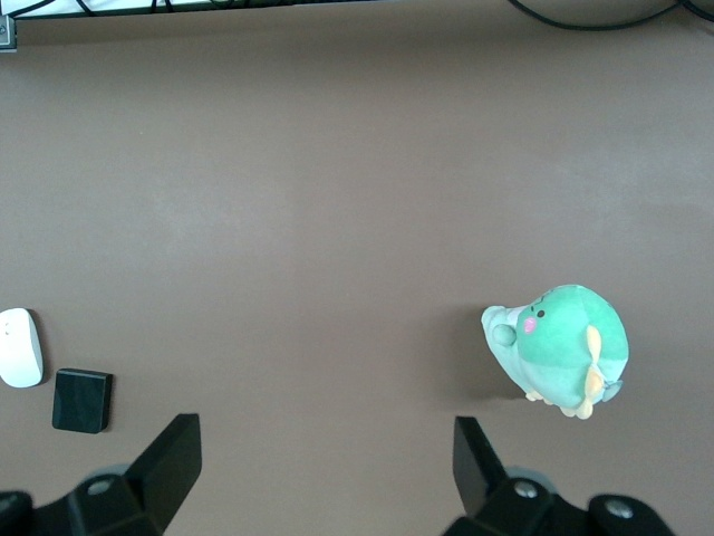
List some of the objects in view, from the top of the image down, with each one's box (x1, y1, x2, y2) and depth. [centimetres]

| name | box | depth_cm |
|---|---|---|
| turquoise plush toy | [482, 285, 629, 419] | 41.1 |
| white computer mouse | [0, 308, 44, 387] | 59.8 |
| black square box | [52, 368, 113, 433] | 60.4 |

